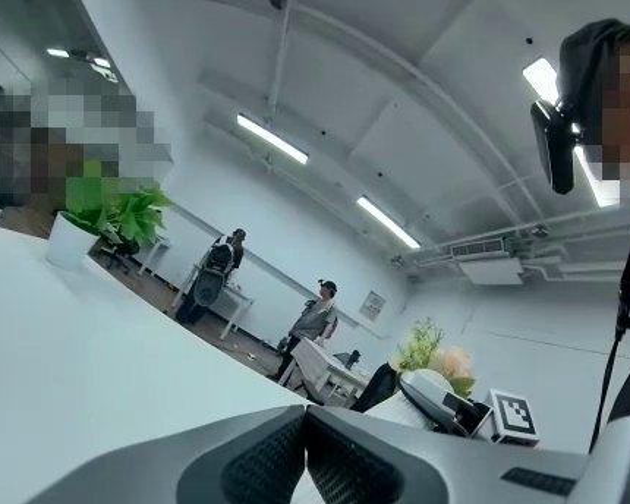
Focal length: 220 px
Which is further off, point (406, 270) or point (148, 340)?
point (406, 270)
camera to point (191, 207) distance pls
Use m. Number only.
4.04
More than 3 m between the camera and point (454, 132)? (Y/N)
N
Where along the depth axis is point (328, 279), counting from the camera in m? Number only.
4.38
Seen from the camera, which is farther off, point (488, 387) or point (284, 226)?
point (284, 226)
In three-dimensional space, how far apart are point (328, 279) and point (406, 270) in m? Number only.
1.83
